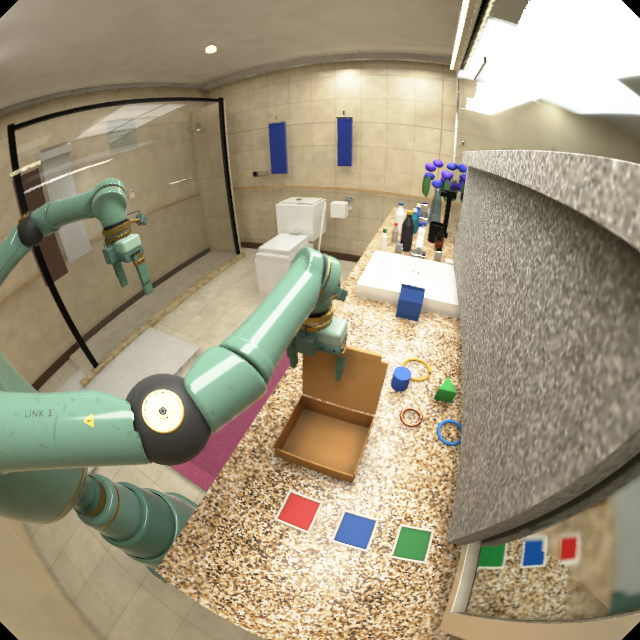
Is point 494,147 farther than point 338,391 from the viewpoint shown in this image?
Yes

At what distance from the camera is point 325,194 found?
121.30 inches

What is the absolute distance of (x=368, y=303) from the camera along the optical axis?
1.03 meters

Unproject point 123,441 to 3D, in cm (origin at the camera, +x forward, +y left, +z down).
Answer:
(16.1, 16.3, 10.1)

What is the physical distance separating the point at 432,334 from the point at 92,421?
3.042 ft

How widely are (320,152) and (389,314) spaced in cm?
270.6

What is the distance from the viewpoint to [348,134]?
8.018 feet

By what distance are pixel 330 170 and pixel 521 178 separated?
303.6 cm

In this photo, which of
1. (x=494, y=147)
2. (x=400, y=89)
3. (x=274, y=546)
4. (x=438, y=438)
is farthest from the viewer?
(x=400, y=89)

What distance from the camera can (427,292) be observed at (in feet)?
3.22

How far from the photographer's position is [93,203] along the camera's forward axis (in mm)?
345

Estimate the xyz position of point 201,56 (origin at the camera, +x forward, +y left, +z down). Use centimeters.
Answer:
(153.4, 120.5, -268.0)

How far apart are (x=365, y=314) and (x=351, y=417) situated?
1.517 feet

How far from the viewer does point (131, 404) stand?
7.11 inches

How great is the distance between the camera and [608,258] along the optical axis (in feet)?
0.43

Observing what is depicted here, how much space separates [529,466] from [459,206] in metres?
1.67

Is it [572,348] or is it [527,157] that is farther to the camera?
[527,157]

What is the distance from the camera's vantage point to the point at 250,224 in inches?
147.53

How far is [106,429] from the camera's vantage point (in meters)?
0.16

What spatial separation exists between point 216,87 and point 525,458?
177.26 inches

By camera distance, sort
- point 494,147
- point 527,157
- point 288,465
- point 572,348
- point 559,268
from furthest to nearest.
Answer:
point 494,147 > point 288,465 > point 527,157 > point 559,268 > point 572,348

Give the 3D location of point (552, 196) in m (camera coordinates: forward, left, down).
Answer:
(0.199, -0.270, -0.144)

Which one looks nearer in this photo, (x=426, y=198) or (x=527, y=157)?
(x=527, y=157)
